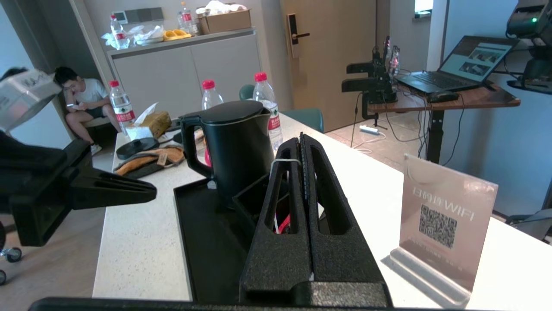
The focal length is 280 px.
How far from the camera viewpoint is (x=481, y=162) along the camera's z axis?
142.9 centimetres

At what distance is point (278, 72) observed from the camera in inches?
100.92

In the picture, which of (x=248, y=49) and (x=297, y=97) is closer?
(x=248, y=49)

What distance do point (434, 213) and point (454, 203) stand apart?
3.2 cm

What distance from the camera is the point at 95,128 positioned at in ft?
11.39

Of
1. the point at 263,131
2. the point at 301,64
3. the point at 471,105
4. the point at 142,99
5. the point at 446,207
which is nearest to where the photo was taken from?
the point at 446,207

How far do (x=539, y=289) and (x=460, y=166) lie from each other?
1.42 meters

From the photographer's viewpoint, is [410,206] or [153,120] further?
[153,120]

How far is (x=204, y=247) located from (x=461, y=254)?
37.8 centimetres

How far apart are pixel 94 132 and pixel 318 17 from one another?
2.98 m

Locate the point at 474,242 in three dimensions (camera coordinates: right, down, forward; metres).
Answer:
(0.216, 0.093, 0.305)

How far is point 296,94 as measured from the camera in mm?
2693

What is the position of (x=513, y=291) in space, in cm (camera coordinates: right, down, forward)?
(27.2, 15.5, 32.1)

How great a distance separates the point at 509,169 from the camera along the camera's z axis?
4.321 feet

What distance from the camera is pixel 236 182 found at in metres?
0.54

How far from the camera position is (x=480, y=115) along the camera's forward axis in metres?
1.36

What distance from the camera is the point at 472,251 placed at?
1.019 feet
